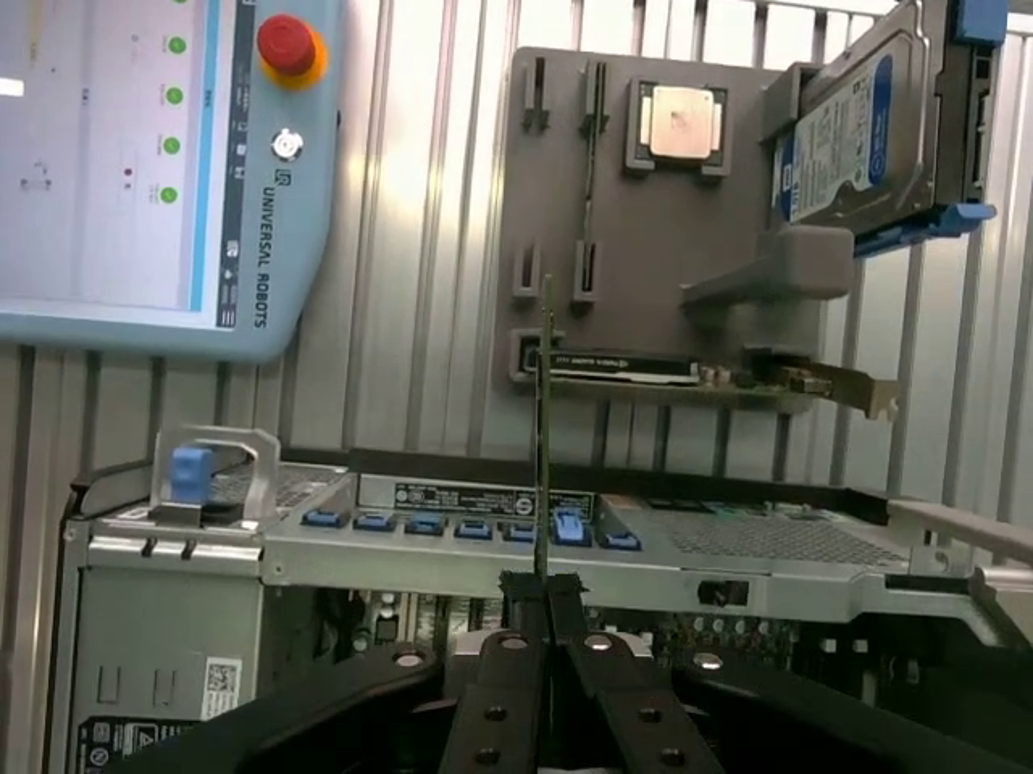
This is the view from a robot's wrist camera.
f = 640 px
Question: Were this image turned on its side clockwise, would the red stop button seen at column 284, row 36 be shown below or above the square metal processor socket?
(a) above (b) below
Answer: a

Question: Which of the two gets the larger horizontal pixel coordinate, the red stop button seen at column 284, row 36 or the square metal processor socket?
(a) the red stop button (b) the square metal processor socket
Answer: b

